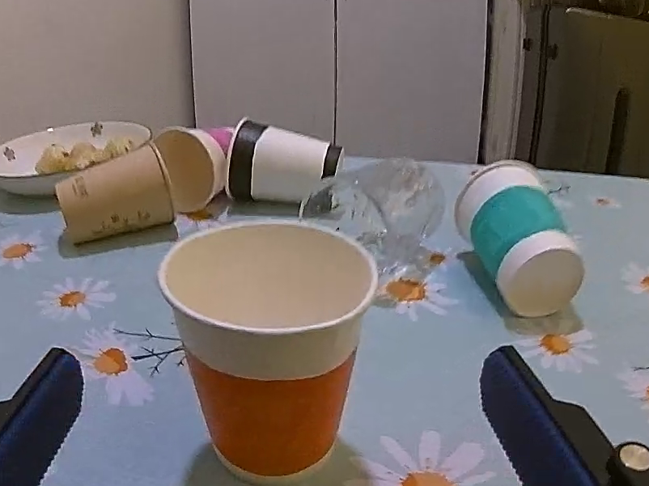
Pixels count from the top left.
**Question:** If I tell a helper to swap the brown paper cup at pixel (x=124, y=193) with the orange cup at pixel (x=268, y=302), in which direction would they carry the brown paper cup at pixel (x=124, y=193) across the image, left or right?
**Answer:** right

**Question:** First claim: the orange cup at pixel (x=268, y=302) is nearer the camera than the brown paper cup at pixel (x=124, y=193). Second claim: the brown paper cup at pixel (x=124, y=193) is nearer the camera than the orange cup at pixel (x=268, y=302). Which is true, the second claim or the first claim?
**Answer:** the first claim

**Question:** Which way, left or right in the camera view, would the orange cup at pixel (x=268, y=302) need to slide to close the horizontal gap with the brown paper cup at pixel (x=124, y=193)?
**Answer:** left

